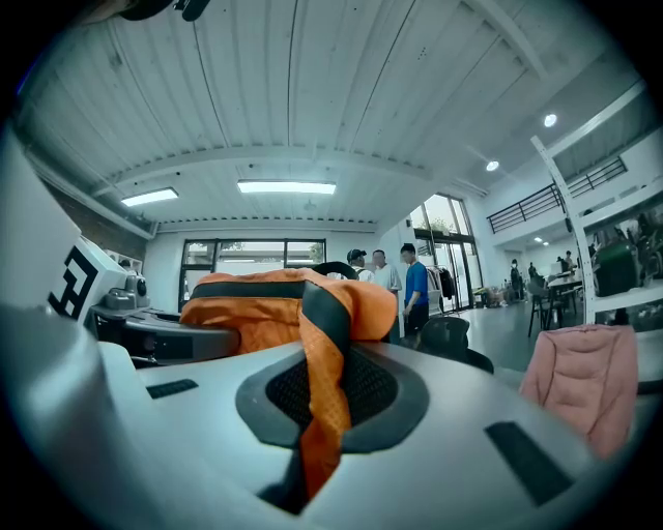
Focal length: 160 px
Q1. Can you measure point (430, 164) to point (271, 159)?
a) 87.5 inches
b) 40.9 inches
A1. a)

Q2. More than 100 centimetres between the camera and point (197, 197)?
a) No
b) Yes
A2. b)

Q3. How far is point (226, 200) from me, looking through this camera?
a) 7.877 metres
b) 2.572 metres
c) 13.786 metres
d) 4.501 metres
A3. b)

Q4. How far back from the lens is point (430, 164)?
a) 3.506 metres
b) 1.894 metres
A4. b)

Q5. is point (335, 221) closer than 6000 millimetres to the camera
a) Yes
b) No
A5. a)

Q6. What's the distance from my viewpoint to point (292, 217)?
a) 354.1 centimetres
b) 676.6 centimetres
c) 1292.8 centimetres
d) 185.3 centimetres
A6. a)

